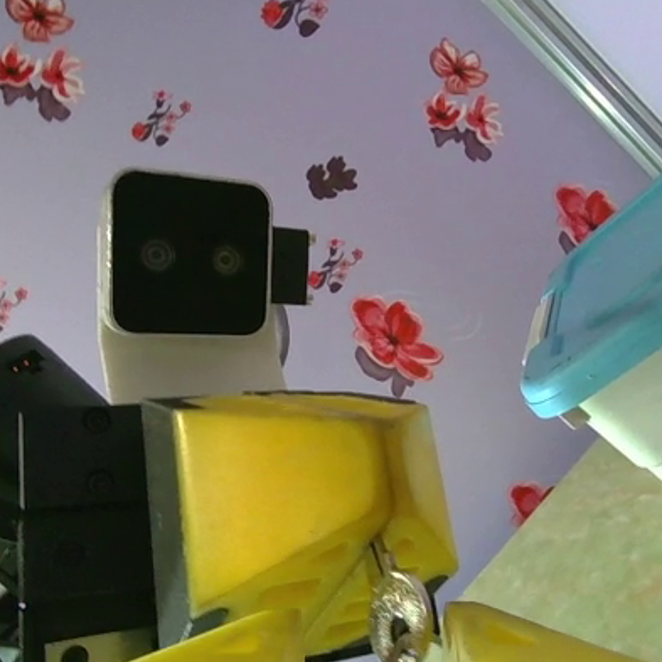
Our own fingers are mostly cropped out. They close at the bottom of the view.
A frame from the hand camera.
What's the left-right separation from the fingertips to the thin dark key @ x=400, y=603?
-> right 4 millimetres
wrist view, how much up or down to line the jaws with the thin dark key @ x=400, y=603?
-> up 3 millimetres
